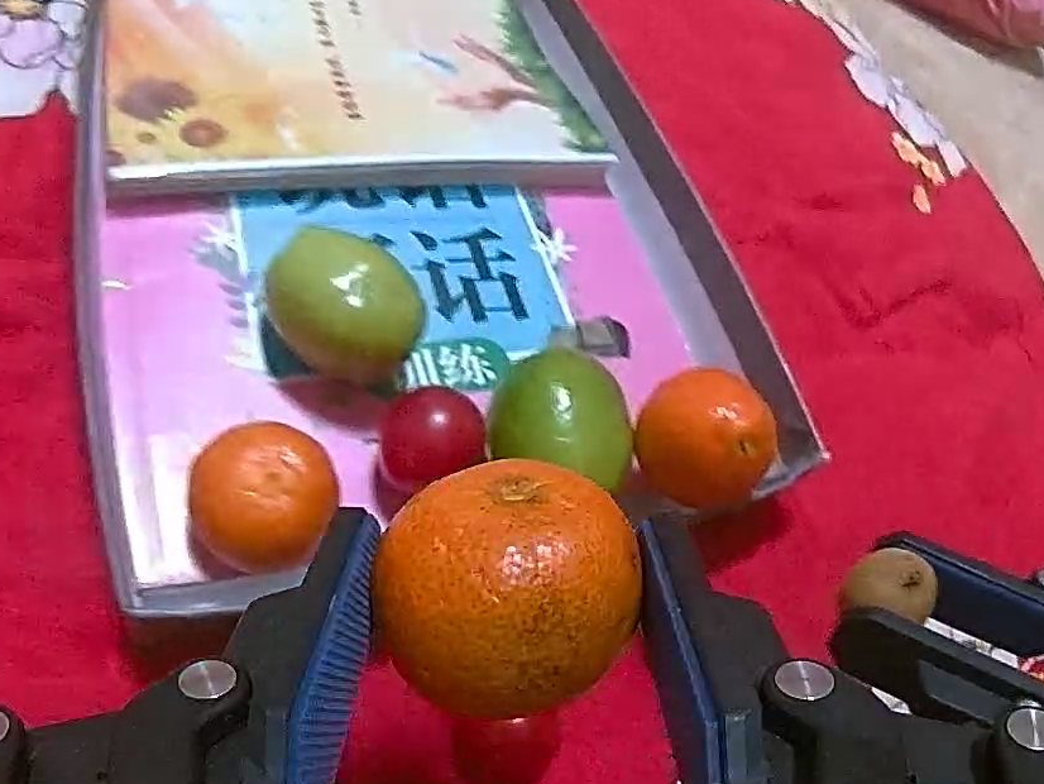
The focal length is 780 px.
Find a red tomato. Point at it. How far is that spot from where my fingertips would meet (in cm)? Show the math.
Where the fingertips would meet: pixel (514, 532), depth ≈ 13.1 cm
Red tomato: pixel (434, 435), depth ≈ 20.7 cm
Ahead = object depth - fingertip depth = 20.7 - 13.1 = 7.6 cm
Right of the fingertips ≈ -2.2 cm
Down from the fingertips ≈ -0.6 cm
Straight-line distance = √(ahead² + right² + down²) = √(7.6² + (-2.2)² + (-0.6)²) = 7.9 cm
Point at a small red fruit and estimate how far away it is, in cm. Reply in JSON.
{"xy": [503, 751], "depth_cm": 18.5}
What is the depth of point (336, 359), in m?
0.215
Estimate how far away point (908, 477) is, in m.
0.306
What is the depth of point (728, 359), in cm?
29.4
